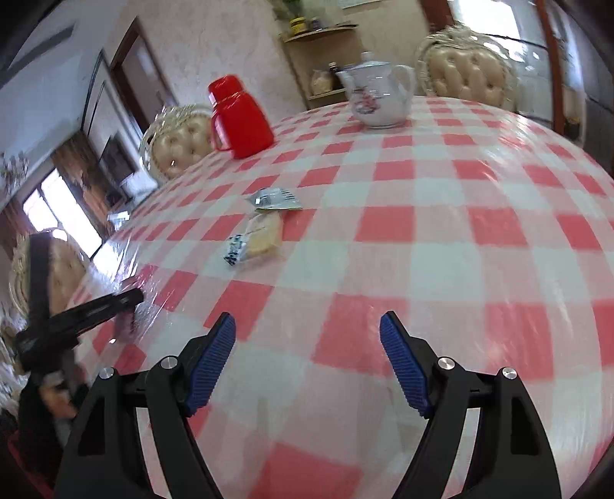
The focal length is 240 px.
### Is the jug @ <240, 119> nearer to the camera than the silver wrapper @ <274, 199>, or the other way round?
the silver wrapper

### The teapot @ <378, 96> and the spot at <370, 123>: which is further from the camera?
the spot at <370, 123>

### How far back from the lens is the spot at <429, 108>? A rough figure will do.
46 cm

